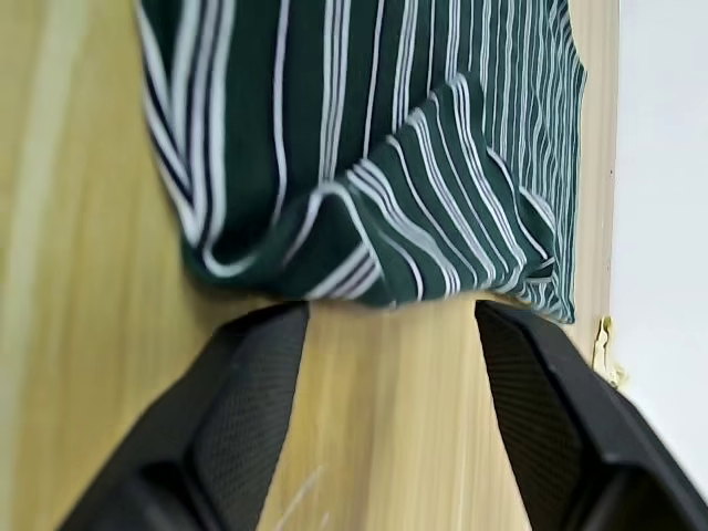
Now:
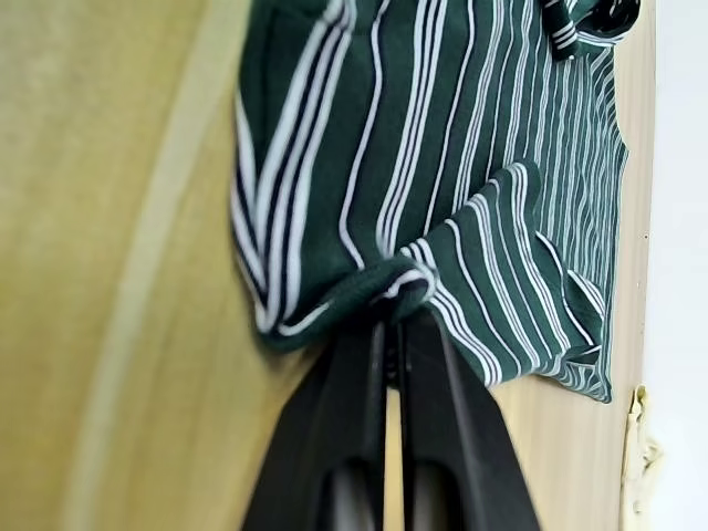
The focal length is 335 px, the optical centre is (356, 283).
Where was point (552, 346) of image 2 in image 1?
[508, 260]
